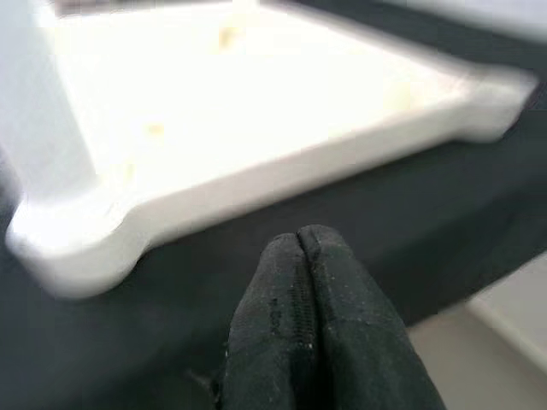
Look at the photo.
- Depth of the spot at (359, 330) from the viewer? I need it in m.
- Roughly 0.060 metres
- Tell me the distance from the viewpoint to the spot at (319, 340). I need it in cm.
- Roughly 6.2 centimetres
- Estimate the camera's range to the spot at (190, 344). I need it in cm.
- Roughly 15.5 centimetres
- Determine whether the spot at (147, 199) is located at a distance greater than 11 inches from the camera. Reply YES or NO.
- NO
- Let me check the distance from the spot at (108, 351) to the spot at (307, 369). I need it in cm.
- Roughly 12.4 centimetres
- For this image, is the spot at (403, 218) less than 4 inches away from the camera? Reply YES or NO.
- NO
